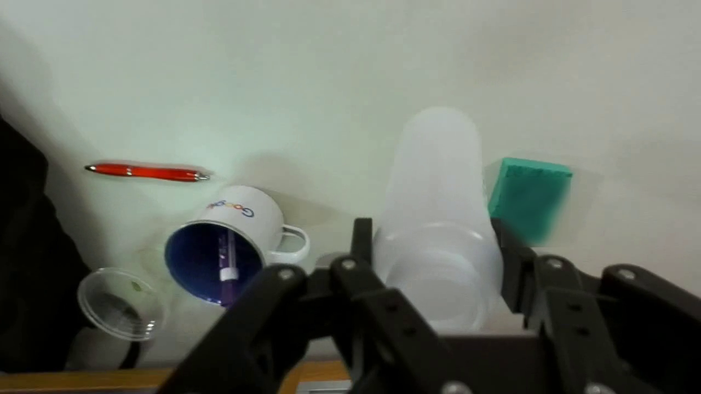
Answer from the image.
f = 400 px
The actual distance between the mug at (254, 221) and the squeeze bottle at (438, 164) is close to 23.7cm.
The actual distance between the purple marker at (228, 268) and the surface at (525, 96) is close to 32.3cm.
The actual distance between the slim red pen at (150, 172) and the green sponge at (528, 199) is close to 38.8cm.
